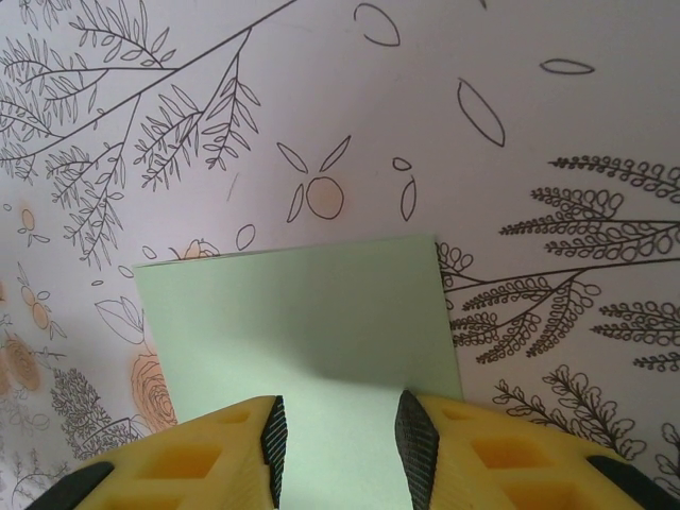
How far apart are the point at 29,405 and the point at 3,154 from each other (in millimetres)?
126

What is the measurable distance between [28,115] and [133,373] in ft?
0.309

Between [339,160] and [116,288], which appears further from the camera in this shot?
[116,288]

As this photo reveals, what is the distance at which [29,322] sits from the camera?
7.00 inches

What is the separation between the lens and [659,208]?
6.1 centimetres

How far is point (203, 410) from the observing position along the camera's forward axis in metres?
0.130

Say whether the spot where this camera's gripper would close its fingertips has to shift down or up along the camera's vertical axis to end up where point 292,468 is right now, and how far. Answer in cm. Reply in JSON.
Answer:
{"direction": "down", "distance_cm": 2.5}

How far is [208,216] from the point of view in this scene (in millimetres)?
107

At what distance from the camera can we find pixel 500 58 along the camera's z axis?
66 mm

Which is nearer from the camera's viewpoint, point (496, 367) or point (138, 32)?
point (496, 367)

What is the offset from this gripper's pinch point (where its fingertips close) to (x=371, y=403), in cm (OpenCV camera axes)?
(0.5, -0.1, 0.3)

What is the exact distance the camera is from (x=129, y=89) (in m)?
0.110

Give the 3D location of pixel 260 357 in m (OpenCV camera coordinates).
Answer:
(-0.022, 0.028, 0.111)

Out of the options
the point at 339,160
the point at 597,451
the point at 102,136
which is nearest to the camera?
the point at 597,451

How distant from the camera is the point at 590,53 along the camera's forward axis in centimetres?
6.0

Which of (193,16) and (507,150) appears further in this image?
(193,16)

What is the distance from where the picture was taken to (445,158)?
0.243ft

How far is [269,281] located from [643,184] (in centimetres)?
7.7

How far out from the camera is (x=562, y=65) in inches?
2.44

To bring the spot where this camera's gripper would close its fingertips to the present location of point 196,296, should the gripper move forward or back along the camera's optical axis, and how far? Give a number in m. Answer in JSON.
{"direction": "forward", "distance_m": 0.024}

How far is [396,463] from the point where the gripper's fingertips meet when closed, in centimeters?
1.8

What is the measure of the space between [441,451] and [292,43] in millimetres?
81

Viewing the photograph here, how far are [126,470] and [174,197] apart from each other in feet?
0.232

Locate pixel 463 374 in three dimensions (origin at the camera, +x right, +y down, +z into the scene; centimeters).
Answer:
(2.4, 2.4, 8.3)

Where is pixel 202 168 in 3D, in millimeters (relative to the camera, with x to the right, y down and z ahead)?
(-35, -22, 104)

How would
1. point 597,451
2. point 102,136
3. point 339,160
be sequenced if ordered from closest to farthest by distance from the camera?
point 597,451 → point 339,160 → point 102,136

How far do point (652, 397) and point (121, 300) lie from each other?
14.3 cm
